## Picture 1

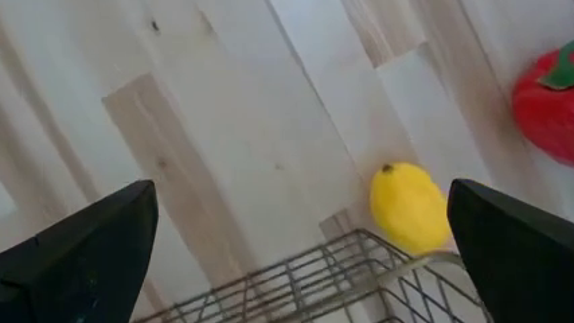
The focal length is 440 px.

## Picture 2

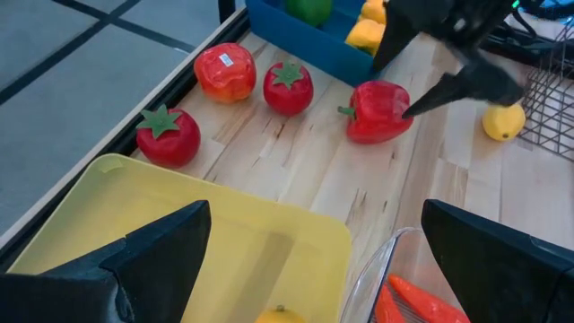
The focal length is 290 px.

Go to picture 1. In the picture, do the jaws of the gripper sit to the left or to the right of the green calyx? left
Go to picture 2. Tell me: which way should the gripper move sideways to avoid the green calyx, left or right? right
